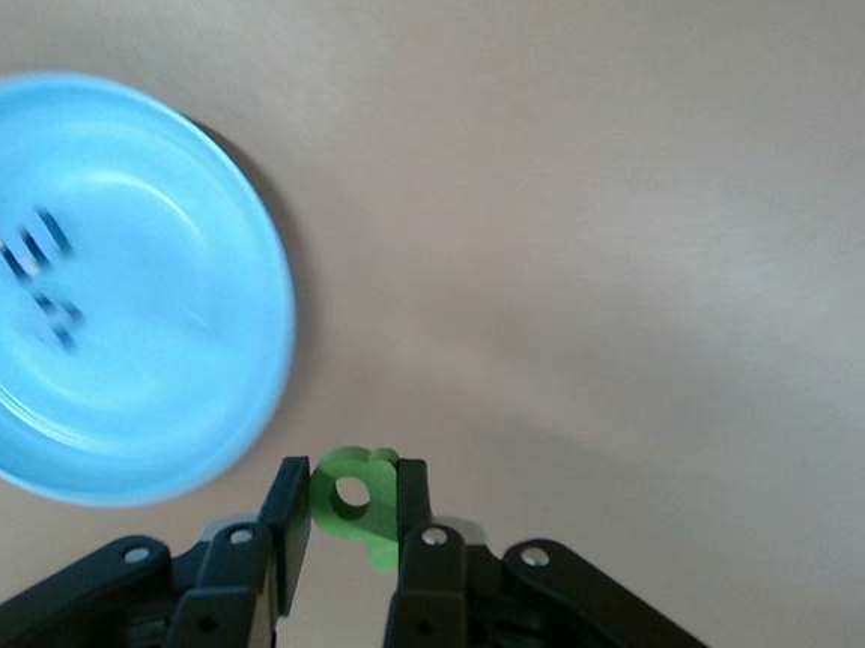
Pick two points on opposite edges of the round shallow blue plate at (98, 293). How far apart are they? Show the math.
True size ≈ 19.9 cm
Edges: (97, 78), (97, 504)
Size in the image = 504 - 78 = 426 px
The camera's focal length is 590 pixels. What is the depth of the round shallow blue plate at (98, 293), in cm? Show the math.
Distance from the camera = focal length × true size / size in the image = 590 × 19.9 / 426 = 27.6 cm
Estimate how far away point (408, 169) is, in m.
0.270
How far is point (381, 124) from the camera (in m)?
0.267
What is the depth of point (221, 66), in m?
0.266
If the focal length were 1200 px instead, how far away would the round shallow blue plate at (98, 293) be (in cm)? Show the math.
Distance from the camera = focal length × true size / size in the image = 1200 × 19.9 / 426 = 56.1 cm
